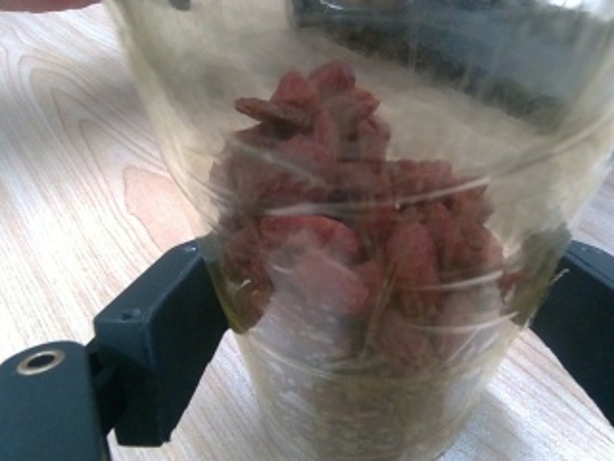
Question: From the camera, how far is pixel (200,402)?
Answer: Approximately 0.135 meters.

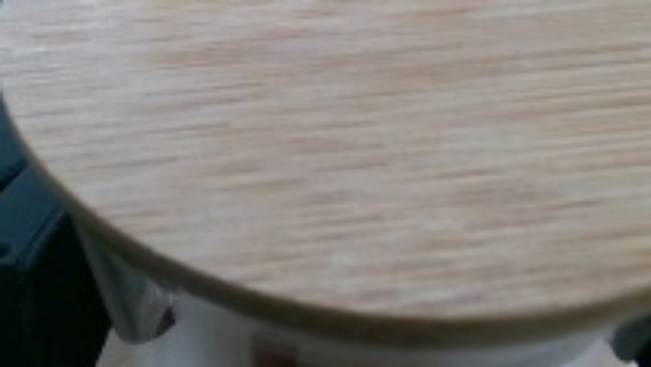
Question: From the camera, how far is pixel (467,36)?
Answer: Approximately 0.057 meters.

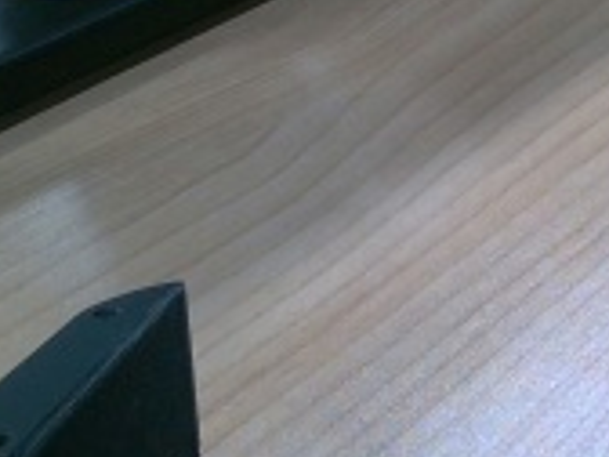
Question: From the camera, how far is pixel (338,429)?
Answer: Approximately 0.149 meters.

